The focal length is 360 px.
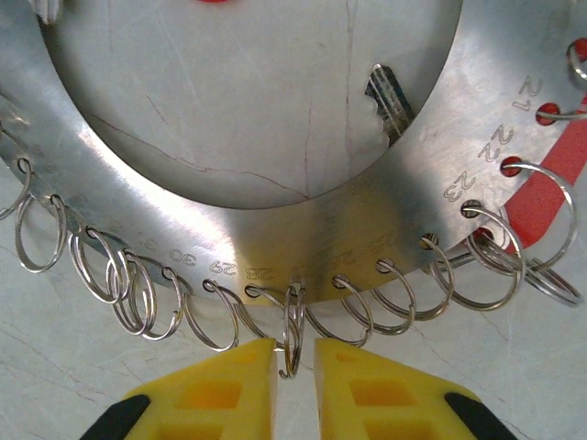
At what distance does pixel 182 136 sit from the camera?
0.290ft

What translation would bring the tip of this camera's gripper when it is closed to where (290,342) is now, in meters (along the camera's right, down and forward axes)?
(-0.001, 0.003, 0.019)

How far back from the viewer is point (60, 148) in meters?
0.090

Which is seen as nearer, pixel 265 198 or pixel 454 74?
pixel 454 74

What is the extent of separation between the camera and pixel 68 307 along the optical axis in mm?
114

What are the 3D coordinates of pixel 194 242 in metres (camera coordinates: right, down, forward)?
(-0.024, 0.005, 0.093)

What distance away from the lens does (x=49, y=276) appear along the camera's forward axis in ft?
0.359

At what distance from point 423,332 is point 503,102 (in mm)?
66

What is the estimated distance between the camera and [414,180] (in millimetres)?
78

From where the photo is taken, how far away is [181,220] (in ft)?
0.298

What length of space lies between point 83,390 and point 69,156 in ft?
0.288

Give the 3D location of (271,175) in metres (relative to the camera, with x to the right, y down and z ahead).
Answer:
(-0.005, -0.011, 0.090)

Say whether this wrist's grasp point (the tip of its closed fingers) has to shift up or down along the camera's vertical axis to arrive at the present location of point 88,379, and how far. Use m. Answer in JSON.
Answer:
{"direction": "down", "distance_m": 0.020}

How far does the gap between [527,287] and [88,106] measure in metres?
0.122

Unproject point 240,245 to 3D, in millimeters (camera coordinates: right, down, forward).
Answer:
(-12, 6, 90)

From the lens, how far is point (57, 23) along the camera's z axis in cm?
8.1

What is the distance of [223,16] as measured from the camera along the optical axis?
0.077 meters

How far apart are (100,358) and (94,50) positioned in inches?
3.79

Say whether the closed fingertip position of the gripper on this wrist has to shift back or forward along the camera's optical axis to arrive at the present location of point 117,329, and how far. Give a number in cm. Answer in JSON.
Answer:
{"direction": "forward", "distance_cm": 2.2}

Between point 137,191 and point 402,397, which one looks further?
point 137,191

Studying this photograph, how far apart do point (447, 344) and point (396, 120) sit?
68 millimetres

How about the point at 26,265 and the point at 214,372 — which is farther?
the point at 26,265

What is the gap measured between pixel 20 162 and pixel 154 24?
0.169 ft

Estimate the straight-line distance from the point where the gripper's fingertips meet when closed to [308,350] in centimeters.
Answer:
1.9

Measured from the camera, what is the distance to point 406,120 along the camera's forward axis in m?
0.080
